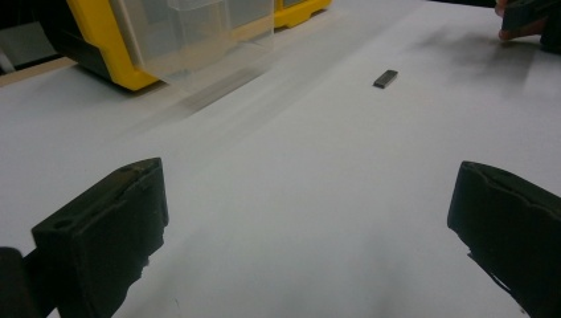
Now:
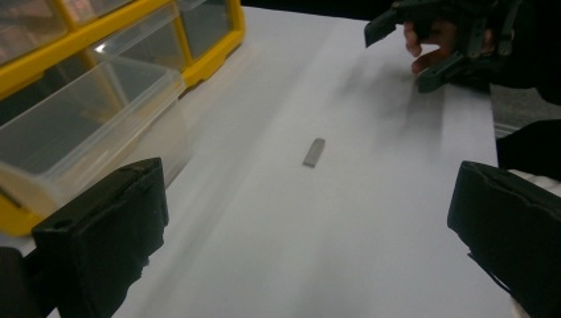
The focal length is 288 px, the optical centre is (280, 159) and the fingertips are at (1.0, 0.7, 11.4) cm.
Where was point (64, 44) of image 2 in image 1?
out of view
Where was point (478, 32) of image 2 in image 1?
out of view
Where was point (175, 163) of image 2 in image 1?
[252, 71]
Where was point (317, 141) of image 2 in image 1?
[389, 71]
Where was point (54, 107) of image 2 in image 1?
out of view
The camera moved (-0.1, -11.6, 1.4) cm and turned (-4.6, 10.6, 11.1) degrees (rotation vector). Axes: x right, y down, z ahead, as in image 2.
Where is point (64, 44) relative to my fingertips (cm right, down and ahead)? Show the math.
Match in image 1: out of view, so can't triangulate
Depth ≈ 22.3 cm
Right of the camera ≈ -17.0 cm
Down from the camera ≈ -9.0 cm
Offset = (right, down, depth) - fingertips = (-17.0, -9.0, 22.3) - (1.0, 0.7, 11.4) = (-18.0, -9.7, 10.9) cm
If I closed now, would that point be between the fingertips? no
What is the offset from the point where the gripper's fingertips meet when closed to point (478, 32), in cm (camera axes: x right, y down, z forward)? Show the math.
Match in image 1: out of view, so can't triangulate
Depth ≈ 25.5 cm
Right of the camera ≈ 17.7 cm
Down from the camera ≈ -11.4 cm
Offset = (right, down, depth) - fingertips = (17.7, -11.4, 25.5) - (1.0, 0.7, 11.4) = (16.7, -12.1, 14.1) cm
If I closed now, would that point be between the fingertips? no
